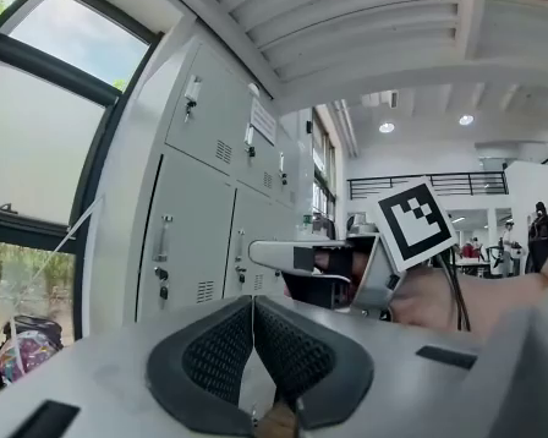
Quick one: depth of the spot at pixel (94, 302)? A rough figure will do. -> 0.44 metres, roughly.
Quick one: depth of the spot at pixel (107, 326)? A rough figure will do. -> 0.35 metres, roughly.
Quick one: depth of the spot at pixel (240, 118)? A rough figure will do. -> 0.64 metres, roughly.
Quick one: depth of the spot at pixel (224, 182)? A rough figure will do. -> 0.58 metres, roughly.
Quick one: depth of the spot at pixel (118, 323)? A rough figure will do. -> 0.31 metres, roughly.
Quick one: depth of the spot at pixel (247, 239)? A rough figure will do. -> 0.69 metres, roughly.
